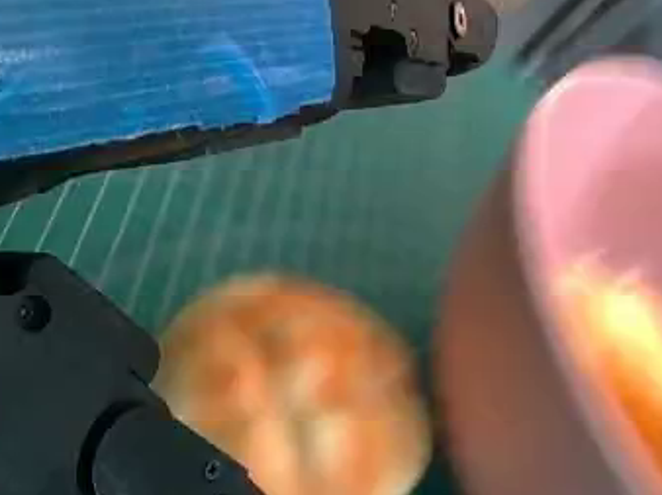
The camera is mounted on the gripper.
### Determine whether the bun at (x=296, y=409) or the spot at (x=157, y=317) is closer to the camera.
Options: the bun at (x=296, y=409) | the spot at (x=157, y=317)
the bun at (x=296, y=409)

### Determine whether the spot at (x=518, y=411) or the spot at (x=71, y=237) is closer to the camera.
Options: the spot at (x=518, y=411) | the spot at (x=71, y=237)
the spot at (x=518, y=411)

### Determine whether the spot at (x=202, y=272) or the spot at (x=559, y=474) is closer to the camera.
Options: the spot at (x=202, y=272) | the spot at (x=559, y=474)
the spot at (x=559, y=474)

